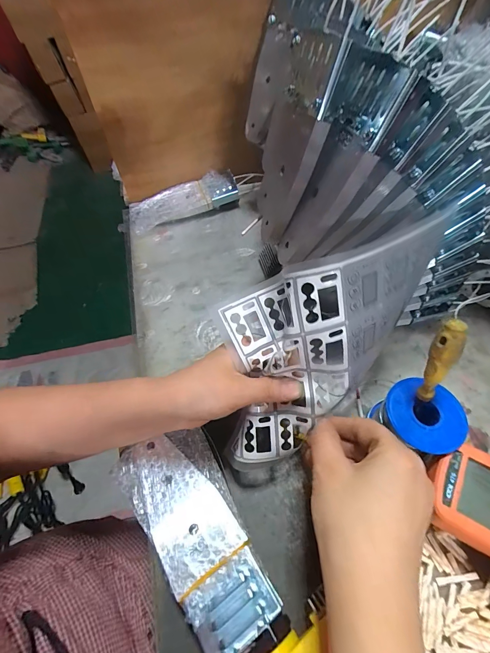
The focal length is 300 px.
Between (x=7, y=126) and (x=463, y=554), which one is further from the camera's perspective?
(x=7, y=126)

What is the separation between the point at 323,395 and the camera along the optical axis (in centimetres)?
24.8

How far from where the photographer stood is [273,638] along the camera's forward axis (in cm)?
20.0

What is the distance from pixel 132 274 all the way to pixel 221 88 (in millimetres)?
292

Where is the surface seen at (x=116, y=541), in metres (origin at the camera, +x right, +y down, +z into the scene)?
(-0.179, 0.301, 0.426)

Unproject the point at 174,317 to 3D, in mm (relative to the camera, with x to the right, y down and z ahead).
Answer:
(-93, -12, 400)

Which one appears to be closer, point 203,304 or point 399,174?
point 399,174

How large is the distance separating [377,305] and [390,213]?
82 mm

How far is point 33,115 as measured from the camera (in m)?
1.838

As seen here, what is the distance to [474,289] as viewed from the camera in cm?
37.5

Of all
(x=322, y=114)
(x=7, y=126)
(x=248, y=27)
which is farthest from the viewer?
(x=7, y=126)

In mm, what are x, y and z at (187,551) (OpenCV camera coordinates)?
(-46, 182, 245)

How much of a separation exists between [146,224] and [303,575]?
486mm

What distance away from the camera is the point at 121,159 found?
0.468m

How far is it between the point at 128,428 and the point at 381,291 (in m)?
0.228

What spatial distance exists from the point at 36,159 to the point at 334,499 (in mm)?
2438

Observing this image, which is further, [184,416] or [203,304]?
[203,304]

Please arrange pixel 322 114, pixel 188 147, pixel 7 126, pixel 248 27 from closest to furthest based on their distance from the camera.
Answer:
pixel 322 114, pixel 248 27, pixel 188 147, pixel 7 126

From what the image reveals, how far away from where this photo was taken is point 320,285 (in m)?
0.201

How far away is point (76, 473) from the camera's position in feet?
3.274

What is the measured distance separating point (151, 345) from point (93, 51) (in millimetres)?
355

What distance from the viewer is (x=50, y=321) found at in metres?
1.365

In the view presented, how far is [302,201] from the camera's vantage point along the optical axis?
265mm
